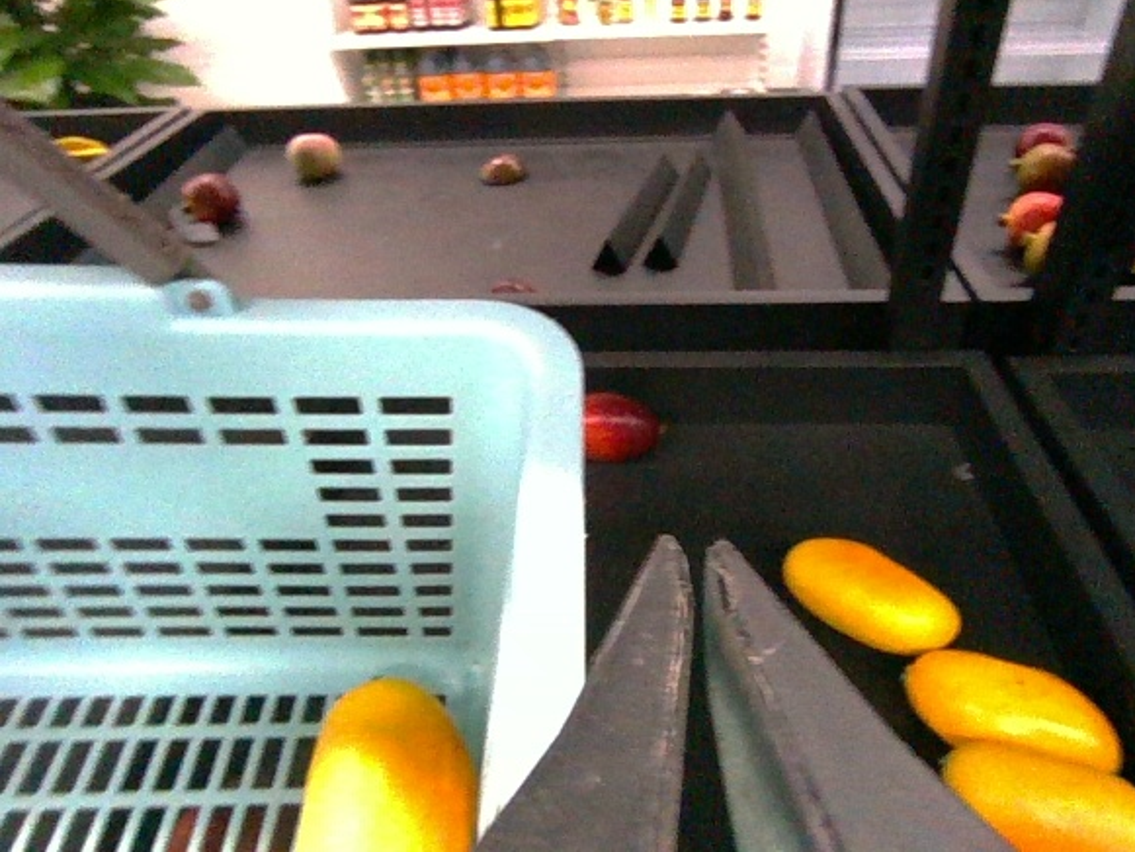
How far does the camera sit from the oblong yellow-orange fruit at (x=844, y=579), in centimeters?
55.1 cm

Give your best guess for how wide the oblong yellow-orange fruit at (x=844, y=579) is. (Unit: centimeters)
6.2 cm

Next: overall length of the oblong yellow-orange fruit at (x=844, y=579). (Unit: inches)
4.7 in

